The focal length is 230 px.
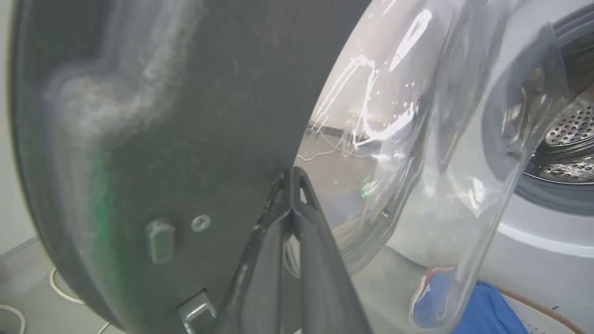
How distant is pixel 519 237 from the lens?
0.428 metres

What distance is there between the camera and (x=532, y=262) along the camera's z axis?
431 millimetres

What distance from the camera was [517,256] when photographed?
443 millimetres

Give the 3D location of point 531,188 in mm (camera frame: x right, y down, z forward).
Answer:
(437, 51, 396)

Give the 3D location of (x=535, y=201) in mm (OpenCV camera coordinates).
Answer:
(450, 76, 398)

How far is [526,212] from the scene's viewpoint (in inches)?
16.26

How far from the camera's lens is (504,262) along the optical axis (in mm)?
466

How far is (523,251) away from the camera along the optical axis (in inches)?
17.02

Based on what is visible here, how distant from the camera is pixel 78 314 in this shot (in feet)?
1.680

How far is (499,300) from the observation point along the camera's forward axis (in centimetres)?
40.5

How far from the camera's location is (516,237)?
430mm
